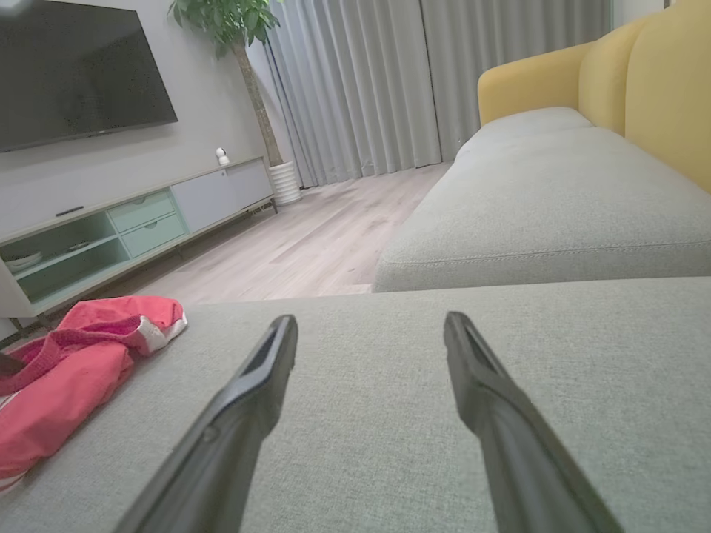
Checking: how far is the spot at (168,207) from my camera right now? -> About 236 cm.
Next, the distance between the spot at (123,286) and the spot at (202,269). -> About 56 cm.
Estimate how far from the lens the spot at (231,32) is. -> About 316 cm.
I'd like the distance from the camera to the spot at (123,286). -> About 231 cm.
